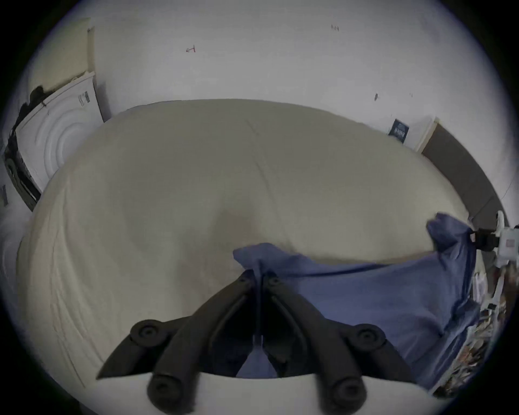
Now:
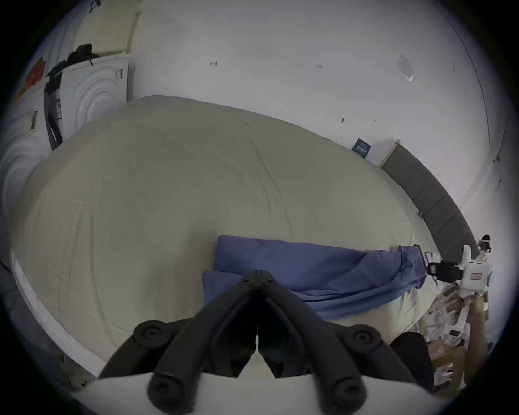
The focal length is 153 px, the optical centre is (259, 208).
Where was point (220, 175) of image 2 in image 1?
[189, 298]
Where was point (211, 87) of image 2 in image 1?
[198, 79]
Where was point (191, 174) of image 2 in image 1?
[140, 298]
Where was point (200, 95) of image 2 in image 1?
[187, 93]
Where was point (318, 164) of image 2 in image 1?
[374, 184]
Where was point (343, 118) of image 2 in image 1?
[376, 94]
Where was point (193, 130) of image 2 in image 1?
[155, 162]
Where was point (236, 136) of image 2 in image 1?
[229, 156]
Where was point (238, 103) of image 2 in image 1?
[237, 91]
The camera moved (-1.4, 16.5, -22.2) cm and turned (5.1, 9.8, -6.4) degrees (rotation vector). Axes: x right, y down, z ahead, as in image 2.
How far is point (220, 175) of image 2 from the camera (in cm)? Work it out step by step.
Match in image 1: (189, 298)
Lens distortion: too large to triangulate
Estimated depth ≈ 32.7 cm
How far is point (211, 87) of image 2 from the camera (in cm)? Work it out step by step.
Match in image 1: (198, 79)
Lens distortion: too large to triangulate
Estimated depth ≈ 77.4 cm
